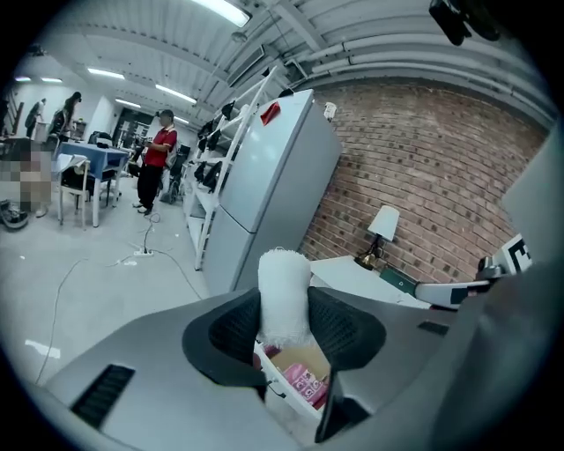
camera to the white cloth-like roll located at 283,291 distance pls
3.3 inches
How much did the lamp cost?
Can't tell from the photo.
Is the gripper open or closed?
The gripper is closed around a fuzzy white object.
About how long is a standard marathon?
A marathon is about 42.2 kilometres long.
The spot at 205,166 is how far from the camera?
59.0 inches
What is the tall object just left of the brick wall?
A refrigerator.
